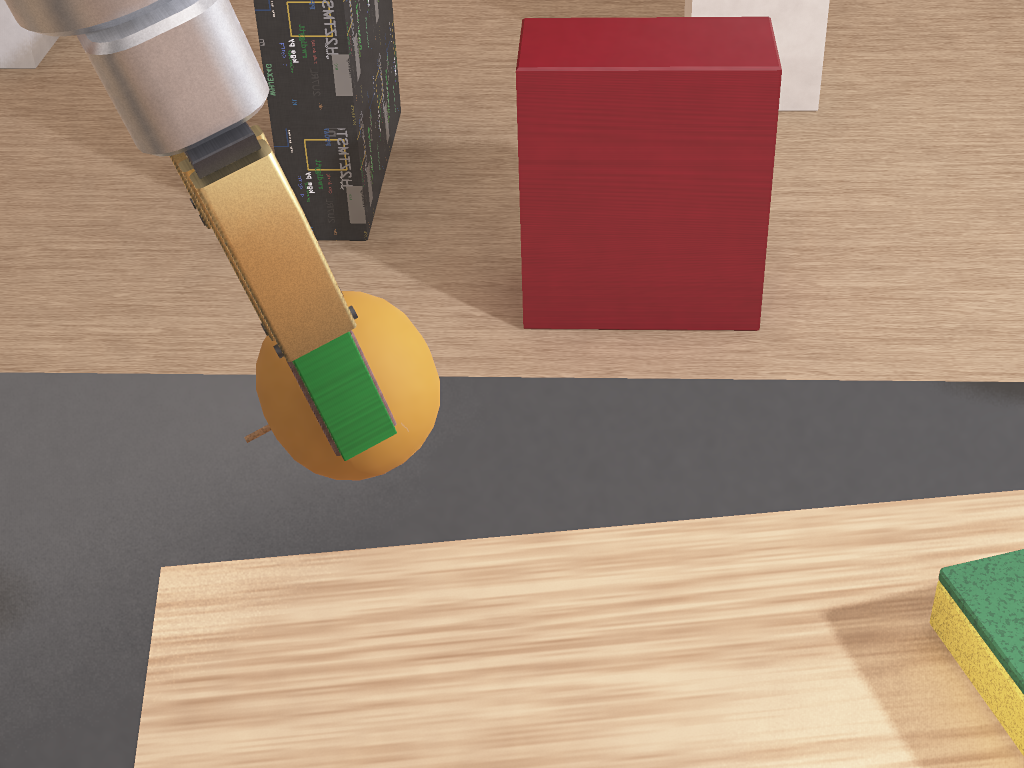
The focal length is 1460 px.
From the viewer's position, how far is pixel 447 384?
0.787 metres

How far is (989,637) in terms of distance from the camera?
1.916 ft

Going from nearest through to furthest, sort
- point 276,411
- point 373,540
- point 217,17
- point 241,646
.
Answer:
1. point 217,17
2. point 276,411
3. point 241,646
4. point 373,540

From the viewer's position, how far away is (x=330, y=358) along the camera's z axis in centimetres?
48.2

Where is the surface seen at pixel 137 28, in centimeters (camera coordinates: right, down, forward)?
(-10.5, -10.0, 41.0)

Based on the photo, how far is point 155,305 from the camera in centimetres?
240.0

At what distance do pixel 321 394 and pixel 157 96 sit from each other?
0.385ft

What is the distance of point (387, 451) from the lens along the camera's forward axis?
52.9cm

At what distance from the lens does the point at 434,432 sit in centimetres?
75.4

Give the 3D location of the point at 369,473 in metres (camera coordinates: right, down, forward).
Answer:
(-0.052, 0.033, 0.538)

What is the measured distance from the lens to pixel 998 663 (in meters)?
0.582

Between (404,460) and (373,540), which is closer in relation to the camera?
(404,460)

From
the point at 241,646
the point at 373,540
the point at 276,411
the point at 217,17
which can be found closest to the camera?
the point at 217,17

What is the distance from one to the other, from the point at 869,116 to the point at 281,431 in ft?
8.304

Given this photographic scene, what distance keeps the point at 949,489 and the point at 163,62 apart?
1.476 feet

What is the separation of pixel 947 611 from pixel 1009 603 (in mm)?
27

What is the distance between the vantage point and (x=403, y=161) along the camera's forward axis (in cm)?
277.8

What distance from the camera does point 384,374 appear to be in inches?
20.38

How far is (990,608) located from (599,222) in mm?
1625

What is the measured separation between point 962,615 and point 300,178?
199.9 cm

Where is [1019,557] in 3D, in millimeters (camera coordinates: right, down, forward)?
(215, 74, 619)

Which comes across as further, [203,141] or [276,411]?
[276,411]
